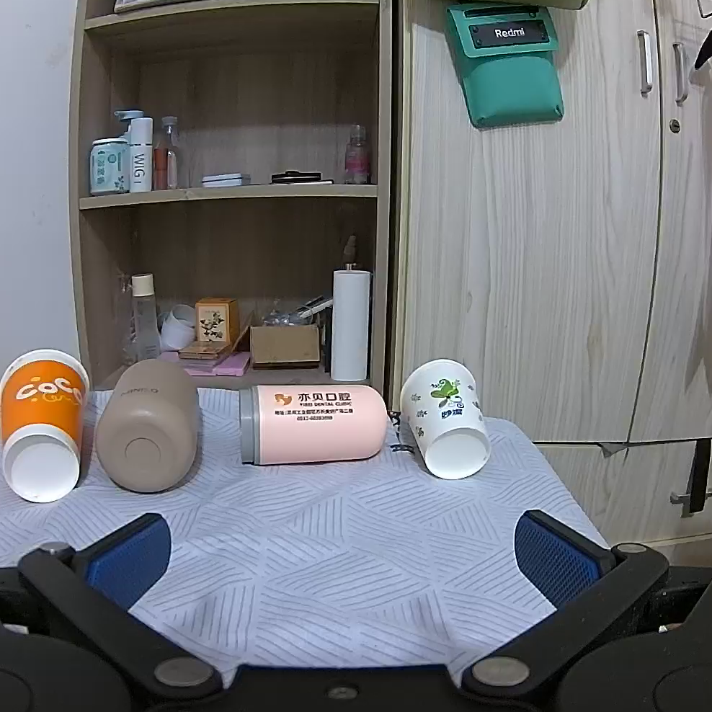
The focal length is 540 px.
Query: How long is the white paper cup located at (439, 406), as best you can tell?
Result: 3.9 inches
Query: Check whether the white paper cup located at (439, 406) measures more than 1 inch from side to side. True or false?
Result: true
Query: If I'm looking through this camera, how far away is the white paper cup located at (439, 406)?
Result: 16.0 inches
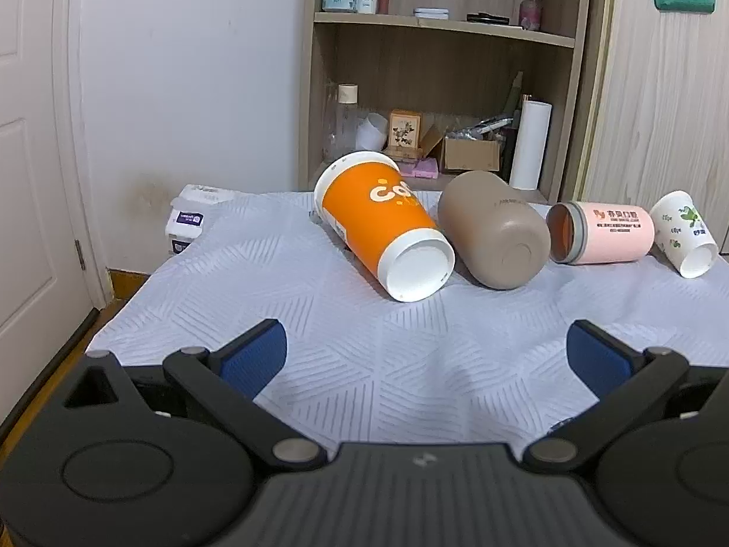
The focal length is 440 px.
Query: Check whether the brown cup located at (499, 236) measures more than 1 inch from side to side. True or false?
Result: true
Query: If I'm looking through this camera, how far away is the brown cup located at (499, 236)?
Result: 13.2 inches
